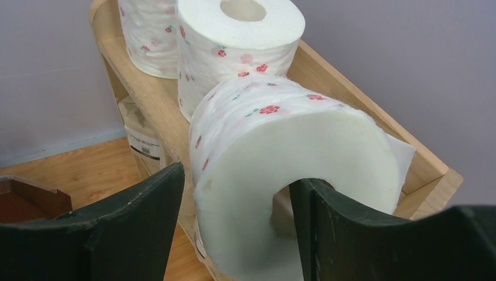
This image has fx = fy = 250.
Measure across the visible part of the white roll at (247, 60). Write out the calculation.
Physical span ≈ 9.6 cm
Endpoints: (179, 60), (292, 60)
Apparent span = 292 − 179 = 113 px
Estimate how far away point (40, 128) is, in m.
0.611
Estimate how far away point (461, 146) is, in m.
0.306
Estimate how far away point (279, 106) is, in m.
0.125
